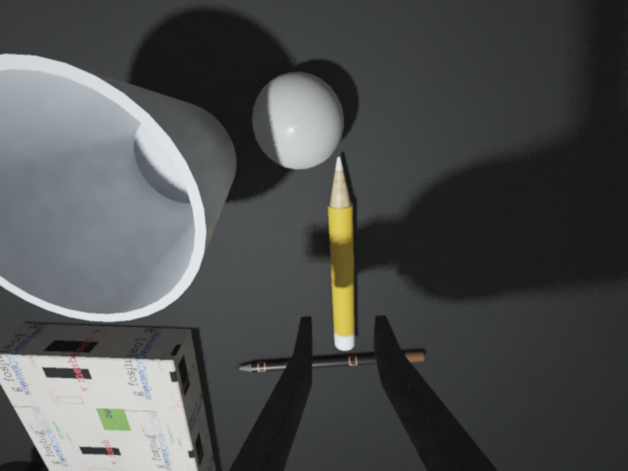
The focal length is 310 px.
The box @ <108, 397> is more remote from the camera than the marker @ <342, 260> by 2.8 centimetres.
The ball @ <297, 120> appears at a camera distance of 11.7 centimetres.
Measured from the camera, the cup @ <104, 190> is 14.0 centimetres away.
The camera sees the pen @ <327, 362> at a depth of 21.4 centimetres.
